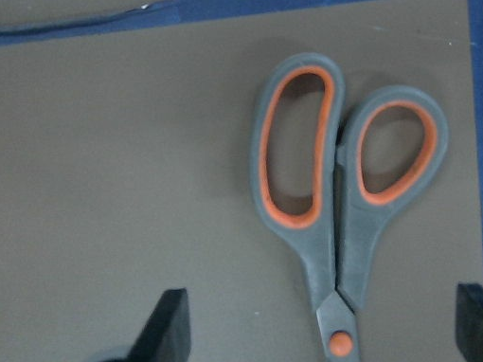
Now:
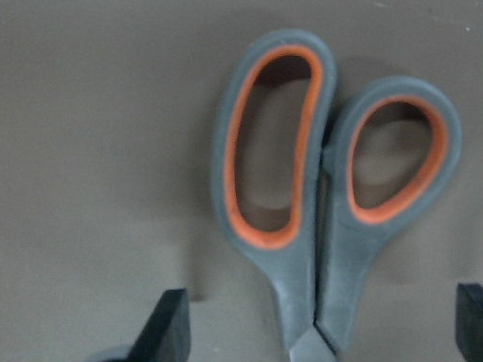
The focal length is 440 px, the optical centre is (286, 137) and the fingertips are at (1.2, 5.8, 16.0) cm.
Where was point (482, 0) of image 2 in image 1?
[461, 20]
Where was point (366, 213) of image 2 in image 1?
[374, 197]
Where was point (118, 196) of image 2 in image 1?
[174, 191]
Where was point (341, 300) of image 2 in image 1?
[356, 268]
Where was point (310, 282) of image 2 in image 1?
[331, 254]
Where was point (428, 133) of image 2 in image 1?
[421, 130]
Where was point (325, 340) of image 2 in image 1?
[345, 302]
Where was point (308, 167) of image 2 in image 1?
[325, 161]
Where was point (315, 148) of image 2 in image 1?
[331, 146]
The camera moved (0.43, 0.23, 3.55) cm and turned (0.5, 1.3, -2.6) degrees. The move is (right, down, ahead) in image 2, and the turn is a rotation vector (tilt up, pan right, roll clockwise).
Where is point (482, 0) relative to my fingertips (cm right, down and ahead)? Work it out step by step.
Match in image 1: (461, 20)
Lens distortion: small
Without the rotation = (461, 20) rotated by (-0.5, -1.3, 2.6) degrees = (454, 33)
Shift in y = 33 − 0 = 33 px
Pixels from centre = 33 − 137 = -104 px
Depth = (focal length × move down − pixels from centre × move ahead) ÷ shift = (440 × 0.23 − (-104) × 3.55) ÷ 33 = (101.2 − (-369.2)) ÷ 33 = 470.4 ÷ 33 = 14.3 cm
Right of the camera = (x − centre x) × depth ÷ focal length = (482 − 286) × 14.3 ÷ 440 = 6.4 cm
Down from the camera = (y − centre y) × depth ÷ focal length = (0 − 137) × 14.3 ÷ 440 = -4.5 cm
Offset = (right, down, depth) − fingertips = (6.4, -4.5, 14.3) − (1.2, 5.8, 16.0) = (5.2, -10.3, -1.7) cm
Between the fingers? no
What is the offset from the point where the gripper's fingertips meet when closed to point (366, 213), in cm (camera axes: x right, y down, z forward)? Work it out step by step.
Match in image 1: (374, 197)
Lens distortion: small
Without the rotation = (374, 197) rotated by (-0.5, -1.3, 2.6) degrees = (361, 204)
Shift in y = 204 − 213 = -9 px, too small to triangulate
Depth by eye ≈ 14.5 cm
Right of the camera = (x − centre x) × depth ÷ focal length = (366 − 286) × 14.5 ÷ 440 = 2.6 cm
Down from the camera = (y − centre y) × depth ÷ focal length = (213 − 137) × 14.5 ÷ 440 = 2.5 cm
Offset = (right, down, depth) − fingertips = (2.6, 2.5, 14.5) − (1.2, 5.8, 16.0) = (1.4, -3.3, -1.5) cm
Between the fingers? no
